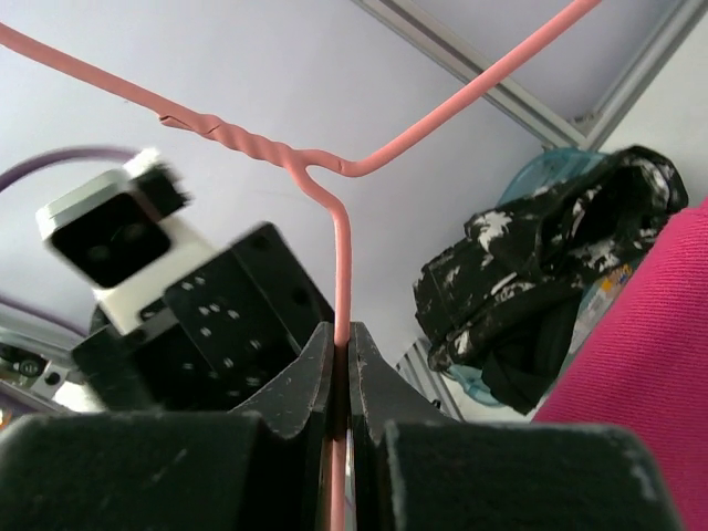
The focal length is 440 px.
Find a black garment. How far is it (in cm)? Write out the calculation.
Pixel: (498, 299)
Endpoints: (458, 363), (618, 151)
Size in the image = √((618 − 458)² + (363 − 151)²) = 266 px
Actual size ≈ 29.9 cm
Distance = focal length × actual size ÷ size in the image = 440 × 29.9 ÷ 266 = 49.5 cm
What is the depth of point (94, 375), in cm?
17.7
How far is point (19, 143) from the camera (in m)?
0.596
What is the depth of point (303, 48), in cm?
59.6
